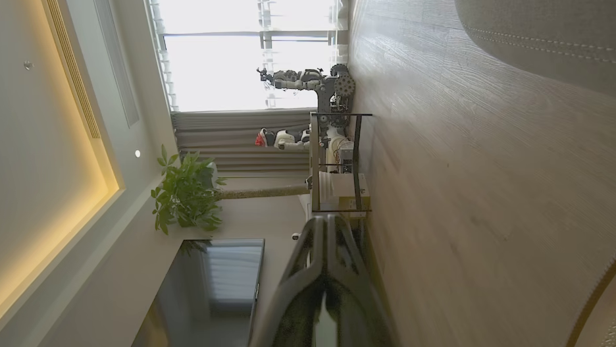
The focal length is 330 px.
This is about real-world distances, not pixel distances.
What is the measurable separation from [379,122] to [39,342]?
292.0 centimetres

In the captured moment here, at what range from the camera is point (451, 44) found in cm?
112.1

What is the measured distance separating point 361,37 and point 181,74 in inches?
94.16

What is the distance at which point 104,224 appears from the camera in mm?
3381

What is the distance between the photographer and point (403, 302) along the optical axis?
6.032ft

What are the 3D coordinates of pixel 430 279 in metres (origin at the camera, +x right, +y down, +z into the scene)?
(0.529, 0.458, 1.391)

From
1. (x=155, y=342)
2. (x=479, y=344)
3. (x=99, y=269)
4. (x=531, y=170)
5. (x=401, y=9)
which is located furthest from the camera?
(x=99, y=269)

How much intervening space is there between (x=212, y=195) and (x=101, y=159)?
121.3 cm

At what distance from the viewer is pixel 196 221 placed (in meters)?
3.574

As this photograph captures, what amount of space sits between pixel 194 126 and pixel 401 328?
11.386ft

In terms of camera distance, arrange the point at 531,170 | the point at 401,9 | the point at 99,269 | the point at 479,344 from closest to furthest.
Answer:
the point at 531,170, the point at 479,344, the point at 401,9, the point at 99,269

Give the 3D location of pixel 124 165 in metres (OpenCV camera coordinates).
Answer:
(-2.130, -0.089, 3.884)

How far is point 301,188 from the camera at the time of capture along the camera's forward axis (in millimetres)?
3330

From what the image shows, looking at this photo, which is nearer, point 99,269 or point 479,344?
point 479,344

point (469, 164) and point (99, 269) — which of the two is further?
point (99, 269)

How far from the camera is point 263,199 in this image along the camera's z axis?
3713 millimetres

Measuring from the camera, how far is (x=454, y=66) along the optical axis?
1.094 m

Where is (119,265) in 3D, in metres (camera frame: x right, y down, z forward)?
(-1.798, 0.882, 3.192)

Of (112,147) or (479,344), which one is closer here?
(479,344)

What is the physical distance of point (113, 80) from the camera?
12.255ft

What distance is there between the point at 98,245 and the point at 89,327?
0.907 metres

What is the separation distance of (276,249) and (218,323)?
82.1 centimetres

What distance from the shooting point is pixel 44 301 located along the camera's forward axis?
2.622 meters
